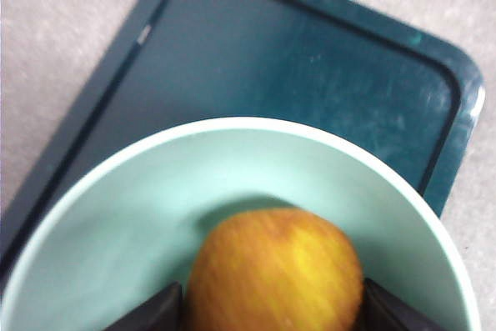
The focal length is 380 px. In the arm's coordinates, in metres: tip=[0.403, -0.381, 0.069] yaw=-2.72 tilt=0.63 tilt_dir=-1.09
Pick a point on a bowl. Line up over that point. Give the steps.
Bowl: pixel (101, 242)
Where the gripper would land: (276, 291)
Gap right in the image ~ -0.057 m
Gap up in the image ~ 0.016 m
Image right, in the arm's axes = (cos(yaw), sin(yaw)) = (cos(-2.72), sin(-2.72)) = (-0.912, -0.409)
Image up, in the arm's axes = (-sin(yaw), cos(yaw)) = (0.409, -0.912)
Move = gap right * image right + gap up * image up = -0.057 * (-0.912, -0.409) + 0.016 * (0.409, -0.912) = (0.059, 0.009) m
Goal = tip + move = (0.403, -0.381) + (0.059, 0.009) = (0.462, -0.372) m
Distance to move = sqrt(0.059**2 + 0.009**2) = 0.060 m
Lined up to begin with (within 0.02 m)? 0.060 >= 0.02, so no
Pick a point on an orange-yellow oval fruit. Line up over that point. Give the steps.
Orange-yellow oval fruit: pixel (271, 304)
Where the gripper would land: (276, 291)
Gap right in the image ~ -0.001 m
Gap up in the image ~ -0.004 m
Image right, in the arm's axes = (cos(yaw), sin(yaw)) = (cos(-2.72), sin(-2.72)) = (-0.912, -0.409)
Image up, in the arm's axes = (-sin(yaw), cos(yaw)) = (0.409, -0.912)
Move = gap right * image right + gap up * image up = -0.001 * (-0.912, -0.409) + (-0.004) * (0.409, -0.912) = (-0.001, 0.004) m
Goal = tip + move = (0.403, -0.381) + (-0.001, 0.004) = (0.402, -0.377) m
Distance to move = sqrt((-0.001)**2 + 0.004**2) = 0.004 m
Lined up to begin with (within 0.02 m)? 0.004 < 0.02, so yes
